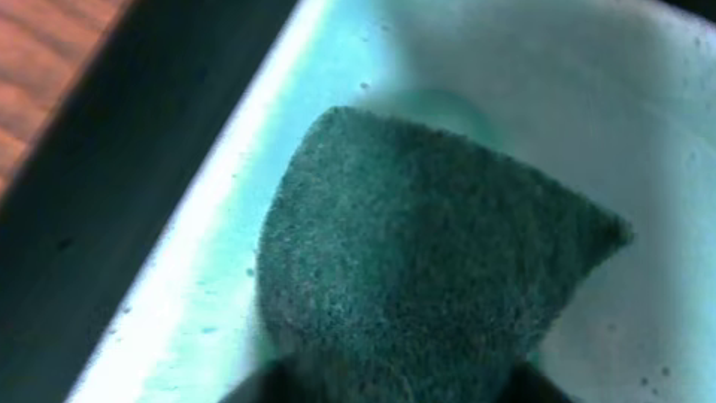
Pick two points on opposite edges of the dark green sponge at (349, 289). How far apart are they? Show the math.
Physical size ≈ 5.6 cm
Edges: (261, 239), (505, 379)
Apparent size = √((505 − 261)² + (379 − 239)²) = 281 px
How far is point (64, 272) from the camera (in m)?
0.087
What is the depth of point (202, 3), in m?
0.093
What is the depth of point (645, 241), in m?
0.115
